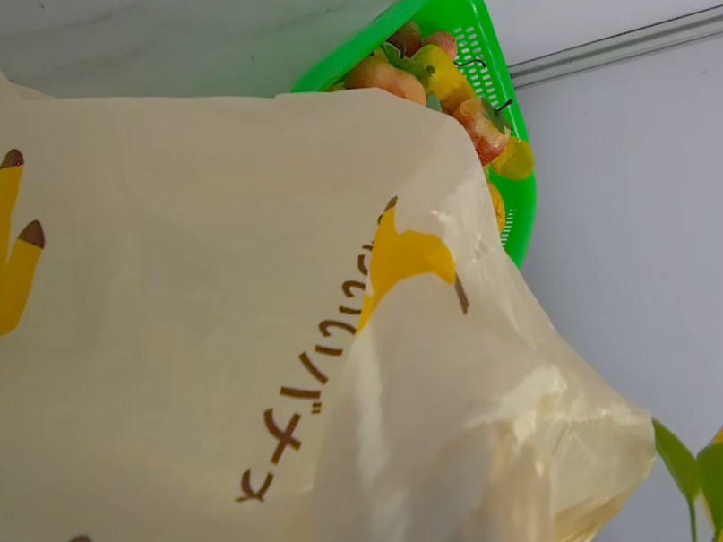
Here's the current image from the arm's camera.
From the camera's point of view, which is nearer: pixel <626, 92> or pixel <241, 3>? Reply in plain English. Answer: Pixel <241, 3>.
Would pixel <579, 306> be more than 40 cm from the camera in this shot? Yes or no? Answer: Yes
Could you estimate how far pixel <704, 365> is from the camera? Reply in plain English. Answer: Depth: 76.7 cm.
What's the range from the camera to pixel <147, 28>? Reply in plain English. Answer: The camera is 37.3 cm from pixel <147, 28>.
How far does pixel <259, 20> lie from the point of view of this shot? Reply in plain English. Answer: I'd say 45.3 cm.
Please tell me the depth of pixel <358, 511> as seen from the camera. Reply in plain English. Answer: It's roughly 9.7 cm from the lens.
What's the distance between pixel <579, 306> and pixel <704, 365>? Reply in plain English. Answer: Around 17.8 cm, point to point.
